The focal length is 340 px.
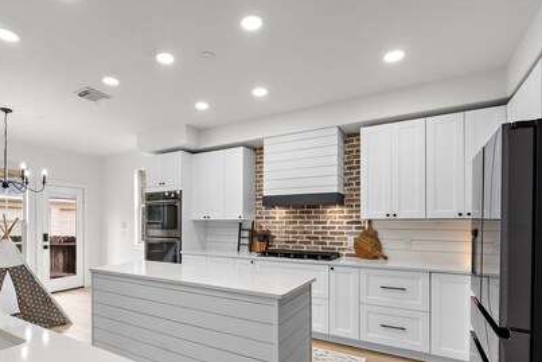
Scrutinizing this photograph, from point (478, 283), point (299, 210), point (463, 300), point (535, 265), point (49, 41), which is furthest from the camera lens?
point (299, 210)

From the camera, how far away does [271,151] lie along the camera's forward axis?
4382 millimetres

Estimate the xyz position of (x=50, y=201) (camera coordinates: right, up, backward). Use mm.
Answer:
(-3937, -359, -5549)

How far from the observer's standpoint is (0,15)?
6.84 ft

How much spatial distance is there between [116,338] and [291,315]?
152cm

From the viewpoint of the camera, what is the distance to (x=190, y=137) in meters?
4.67

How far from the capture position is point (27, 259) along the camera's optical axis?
503 cm

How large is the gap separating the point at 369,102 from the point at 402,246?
5.27 ft

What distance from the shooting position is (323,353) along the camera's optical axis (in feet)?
10.8

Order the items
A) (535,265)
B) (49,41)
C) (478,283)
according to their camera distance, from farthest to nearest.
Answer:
(49,41) → (478,283) → (535,265)

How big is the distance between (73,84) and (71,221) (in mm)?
3764

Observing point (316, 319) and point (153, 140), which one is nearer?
point (316, 319)

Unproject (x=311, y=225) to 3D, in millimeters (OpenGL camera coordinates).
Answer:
(485, -595, -4431)

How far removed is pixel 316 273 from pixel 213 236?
191 cm

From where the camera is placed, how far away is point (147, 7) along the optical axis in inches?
85.3

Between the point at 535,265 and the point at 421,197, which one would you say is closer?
the point at 535,265

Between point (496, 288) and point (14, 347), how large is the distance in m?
1.90

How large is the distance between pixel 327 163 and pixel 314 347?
79.5 inches

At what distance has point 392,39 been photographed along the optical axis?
278cm

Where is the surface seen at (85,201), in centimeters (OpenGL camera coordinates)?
(-360, -39, -610)

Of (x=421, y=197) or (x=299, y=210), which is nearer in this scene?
(x=421, y=197)

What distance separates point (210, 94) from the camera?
3.64 metres

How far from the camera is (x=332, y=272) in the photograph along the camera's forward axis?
3.62 meters
